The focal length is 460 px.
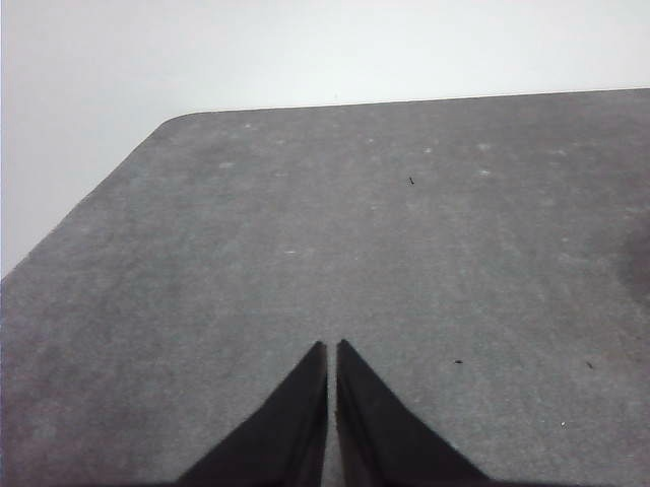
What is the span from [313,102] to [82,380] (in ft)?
1.724

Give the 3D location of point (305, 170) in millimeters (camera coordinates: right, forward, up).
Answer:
(-30, 506, 81)

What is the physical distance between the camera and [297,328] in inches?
11.77

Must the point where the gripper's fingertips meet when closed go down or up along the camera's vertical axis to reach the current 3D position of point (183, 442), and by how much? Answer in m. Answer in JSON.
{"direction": "down", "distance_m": 0.071}

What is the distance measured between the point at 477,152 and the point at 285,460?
19.56 inches

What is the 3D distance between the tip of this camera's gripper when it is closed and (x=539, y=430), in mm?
160

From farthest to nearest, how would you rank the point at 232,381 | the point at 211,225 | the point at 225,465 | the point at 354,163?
1. the point at 354,163
2. the point at 211,225
3. the point at 232,381
4. the point at 225,465

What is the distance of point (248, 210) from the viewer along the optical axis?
436mm

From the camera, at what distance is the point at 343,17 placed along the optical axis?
63.1 cm

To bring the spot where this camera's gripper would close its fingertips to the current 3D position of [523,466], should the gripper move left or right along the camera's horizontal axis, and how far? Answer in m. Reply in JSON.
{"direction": "right", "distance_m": 0.087}

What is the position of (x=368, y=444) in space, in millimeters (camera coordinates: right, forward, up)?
(6, 76, -33)

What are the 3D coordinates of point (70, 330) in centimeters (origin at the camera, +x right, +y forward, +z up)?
(-17.5, 31.0, -5.8)

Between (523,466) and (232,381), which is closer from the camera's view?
(523,466)

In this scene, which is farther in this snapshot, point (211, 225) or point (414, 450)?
point (211, 225)

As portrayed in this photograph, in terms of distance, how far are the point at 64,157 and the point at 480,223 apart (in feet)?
2.174

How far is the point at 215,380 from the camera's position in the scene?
0.267 m

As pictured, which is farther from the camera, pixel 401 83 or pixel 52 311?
pixel 401 83

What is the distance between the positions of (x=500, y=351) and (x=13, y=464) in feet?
0.874

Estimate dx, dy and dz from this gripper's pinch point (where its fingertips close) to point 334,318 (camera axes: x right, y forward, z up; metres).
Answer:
(0.000, 0.182, -0.020)

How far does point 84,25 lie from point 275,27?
265mm

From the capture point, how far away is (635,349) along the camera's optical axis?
268 mm

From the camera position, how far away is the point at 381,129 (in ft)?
1.984

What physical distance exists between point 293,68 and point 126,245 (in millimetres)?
390

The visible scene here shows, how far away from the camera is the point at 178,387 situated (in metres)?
0.265

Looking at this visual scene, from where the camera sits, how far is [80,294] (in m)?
0.342

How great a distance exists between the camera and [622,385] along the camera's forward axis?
0.815 feet

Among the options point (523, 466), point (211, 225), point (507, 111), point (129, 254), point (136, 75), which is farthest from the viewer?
point (136, 75)
